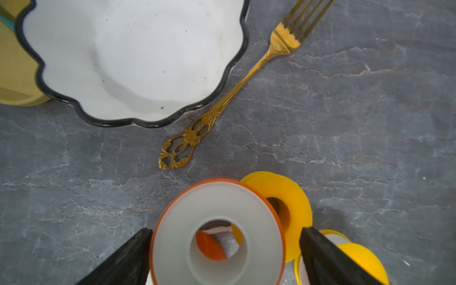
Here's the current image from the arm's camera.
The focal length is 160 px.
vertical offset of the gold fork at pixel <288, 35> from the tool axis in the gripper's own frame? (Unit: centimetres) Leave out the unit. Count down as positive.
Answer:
-10.5
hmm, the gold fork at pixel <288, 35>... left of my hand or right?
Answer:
right
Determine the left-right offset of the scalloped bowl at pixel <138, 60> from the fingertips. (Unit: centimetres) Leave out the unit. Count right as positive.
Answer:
-7.3
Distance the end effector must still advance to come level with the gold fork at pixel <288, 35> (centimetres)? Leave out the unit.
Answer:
10.9
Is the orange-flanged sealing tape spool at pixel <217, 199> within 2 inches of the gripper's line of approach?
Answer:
yes
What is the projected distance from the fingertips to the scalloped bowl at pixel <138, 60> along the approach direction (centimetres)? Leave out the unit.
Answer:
8.5
